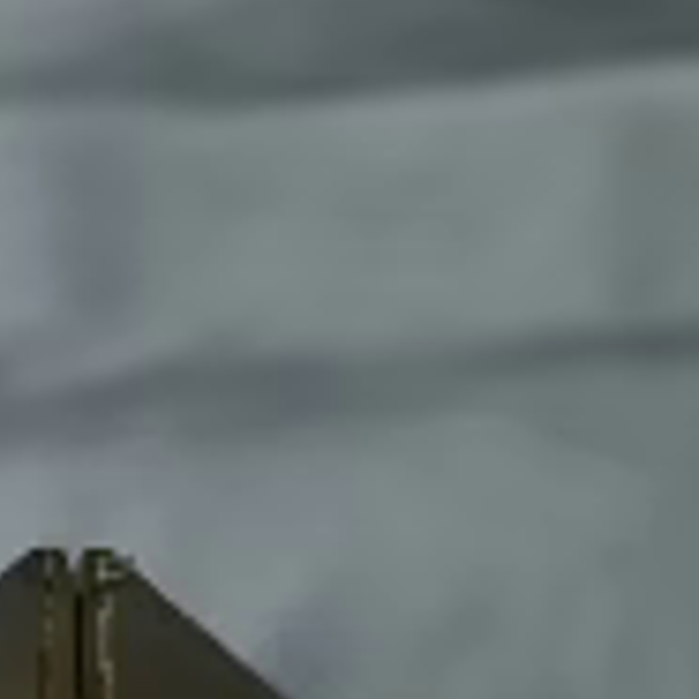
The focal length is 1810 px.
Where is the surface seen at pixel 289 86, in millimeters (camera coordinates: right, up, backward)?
(-10, 44, -305)

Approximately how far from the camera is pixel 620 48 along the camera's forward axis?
354 millimetres

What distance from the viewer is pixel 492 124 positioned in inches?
13.32

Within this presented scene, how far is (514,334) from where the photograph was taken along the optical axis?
347mm

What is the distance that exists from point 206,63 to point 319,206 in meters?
0.03

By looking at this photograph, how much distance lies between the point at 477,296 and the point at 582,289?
0.087 ft

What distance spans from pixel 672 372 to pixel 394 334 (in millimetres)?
73

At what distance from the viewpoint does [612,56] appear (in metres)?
0.35

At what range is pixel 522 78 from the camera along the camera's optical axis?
34.2 centimetres

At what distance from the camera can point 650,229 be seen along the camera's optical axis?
363 mm

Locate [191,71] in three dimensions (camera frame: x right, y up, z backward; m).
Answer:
(-0.025, 0.045, -0.292)

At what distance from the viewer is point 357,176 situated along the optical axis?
1.043 feet

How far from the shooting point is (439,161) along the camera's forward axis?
33.0 cm

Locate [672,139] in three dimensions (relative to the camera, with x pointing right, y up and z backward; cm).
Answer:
(6.2, 4.1, -36.3)

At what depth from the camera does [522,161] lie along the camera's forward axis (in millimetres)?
343
